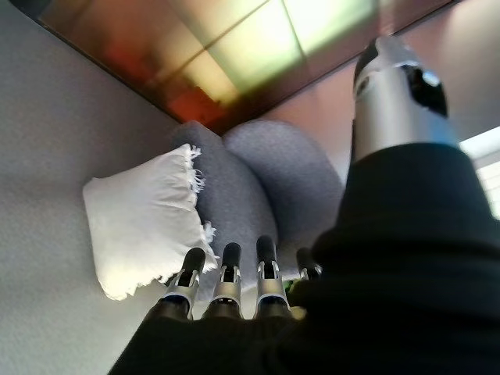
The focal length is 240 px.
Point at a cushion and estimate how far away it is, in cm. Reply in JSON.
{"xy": [144, 223], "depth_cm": 66.9}
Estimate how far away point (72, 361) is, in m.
0.615
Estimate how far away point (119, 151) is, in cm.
104.0
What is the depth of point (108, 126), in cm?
103.6
